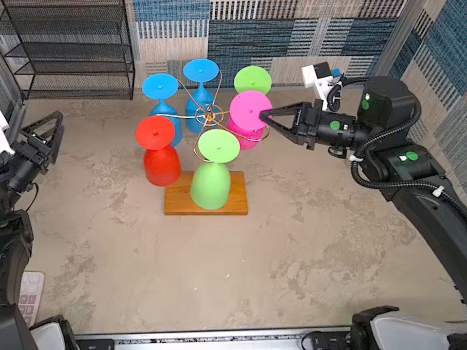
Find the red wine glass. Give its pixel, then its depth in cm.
(156, 134), 70.2 cm
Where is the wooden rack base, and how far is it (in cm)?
(176, 195), 96.9 cm
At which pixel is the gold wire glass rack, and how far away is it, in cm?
(210, 114), 73.5 cm
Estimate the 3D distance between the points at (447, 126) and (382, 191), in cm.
53.4
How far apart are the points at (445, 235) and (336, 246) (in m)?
0.46
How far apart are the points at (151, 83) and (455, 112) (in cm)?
74.1
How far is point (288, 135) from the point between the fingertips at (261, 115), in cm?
6.2
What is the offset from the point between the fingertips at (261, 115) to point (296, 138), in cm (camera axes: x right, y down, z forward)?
4.7, 4.1, -4.8
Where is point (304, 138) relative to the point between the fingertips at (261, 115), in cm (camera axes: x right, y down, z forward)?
5.5, 3.8, -6.8
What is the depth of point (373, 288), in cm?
83.5
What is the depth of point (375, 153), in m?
0.55
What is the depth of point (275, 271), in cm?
85.9
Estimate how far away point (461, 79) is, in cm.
87.0
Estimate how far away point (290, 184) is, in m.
1.00
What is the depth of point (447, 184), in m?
0.50
